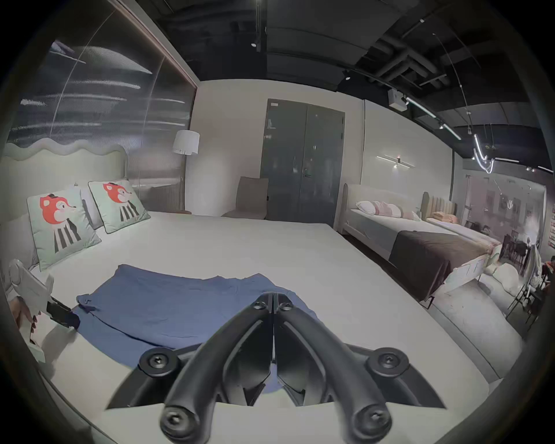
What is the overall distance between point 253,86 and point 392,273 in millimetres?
3534

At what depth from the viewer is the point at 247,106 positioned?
93.66 inches

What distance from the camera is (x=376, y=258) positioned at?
181.3cm

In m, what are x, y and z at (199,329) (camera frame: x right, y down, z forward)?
(-0.169, 0.230, 0.281)

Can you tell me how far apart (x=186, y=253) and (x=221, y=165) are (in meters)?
2.33

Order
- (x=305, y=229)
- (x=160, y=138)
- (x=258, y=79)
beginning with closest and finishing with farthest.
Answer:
(x=305, y=229)
(x=160, y=138)
(x=258, y=79)

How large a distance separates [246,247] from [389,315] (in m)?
0.64

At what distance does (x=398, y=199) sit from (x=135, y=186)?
14.152 ft

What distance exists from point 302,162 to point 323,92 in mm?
1505

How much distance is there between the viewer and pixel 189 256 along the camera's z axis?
1.957 feet

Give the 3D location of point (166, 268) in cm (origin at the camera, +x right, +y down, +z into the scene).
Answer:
(-39.6, 16.2, 48.3)

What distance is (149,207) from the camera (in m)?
1.70

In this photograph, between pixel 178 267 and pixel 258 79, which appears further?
pixel 258 79

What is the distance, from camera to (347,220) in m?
2.73

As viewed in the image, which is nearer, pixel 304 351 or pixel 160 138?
pixel 304 351

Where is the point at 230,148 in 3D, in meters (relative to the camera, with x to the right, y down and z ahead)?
(-0.800, -1.264, 2.542)

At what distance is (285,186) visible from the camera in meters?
2.80

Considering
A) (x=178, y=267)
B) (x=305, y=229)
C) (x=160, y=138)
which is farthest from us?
(x=160, y=138)

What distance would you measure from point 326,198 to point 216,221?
89.80 inches

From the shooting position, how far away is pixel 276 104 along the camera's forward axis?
240.8cm

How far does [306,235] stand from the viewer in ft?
3.31

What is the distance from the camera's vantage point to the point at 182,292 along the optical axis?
38.8 cm

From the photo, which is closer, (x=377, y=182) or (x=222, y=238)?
(x=222, y=238)
